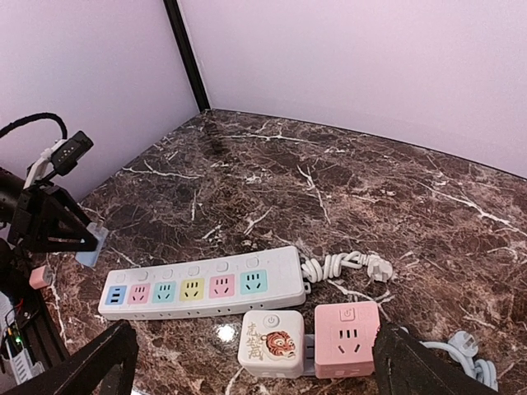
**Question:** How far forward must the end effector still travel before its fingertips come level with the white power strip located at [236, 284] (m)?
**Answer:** 0.204

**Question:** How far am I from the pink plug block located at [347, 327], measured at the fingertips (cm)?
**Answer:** 16.3

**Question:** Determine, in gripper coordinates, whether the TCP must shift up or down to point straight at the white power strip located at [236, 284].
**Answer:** down

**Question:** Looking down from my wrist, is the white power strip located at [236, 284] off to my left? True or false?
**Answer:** True

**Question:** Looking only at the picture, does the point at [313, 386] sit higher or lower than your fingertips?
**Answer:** Lower

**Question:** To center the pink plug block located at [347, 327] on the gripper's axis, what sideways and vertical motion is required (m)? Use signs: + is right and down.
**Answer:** (0.079, 0.110)

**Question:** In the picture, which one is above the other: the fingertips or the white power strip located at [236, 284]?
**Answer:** The white power strip located at [236, 284]

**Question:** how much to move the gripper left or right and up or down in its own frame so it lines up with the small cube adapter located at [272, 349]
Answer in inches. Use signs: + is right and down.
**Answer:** (0.5, 5.0)

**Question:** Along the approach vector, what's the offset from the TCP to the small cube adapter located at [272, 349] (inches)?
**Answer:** 3.2

